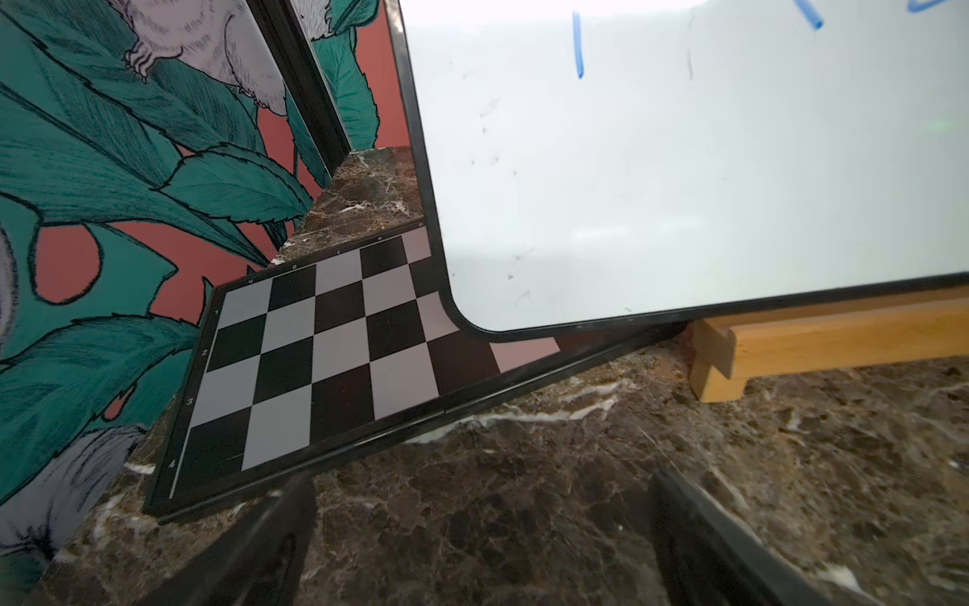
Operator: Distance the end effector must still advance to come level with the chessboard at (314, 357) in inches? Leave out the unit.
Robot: 3.6
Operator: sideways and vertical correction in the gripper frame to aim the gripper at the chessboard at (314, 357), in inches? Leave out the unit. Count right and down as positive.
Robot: (-3.6, 1.1)
